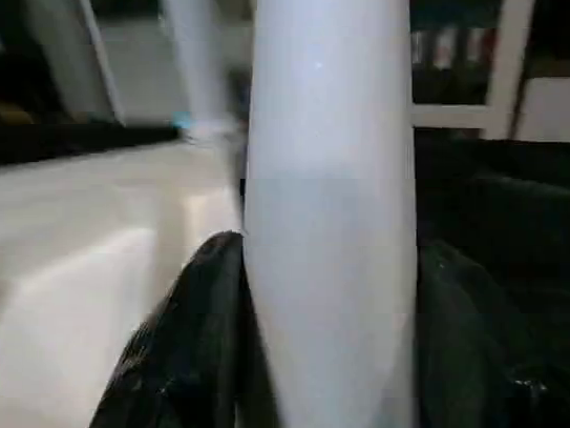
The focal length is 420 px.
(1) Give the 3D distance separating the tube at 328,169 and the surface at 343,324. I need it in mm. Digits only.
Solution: 32
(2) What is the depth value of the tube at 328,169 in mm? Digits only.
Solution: 87
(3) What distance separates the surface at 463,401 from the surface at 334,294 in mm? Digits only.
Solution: 30
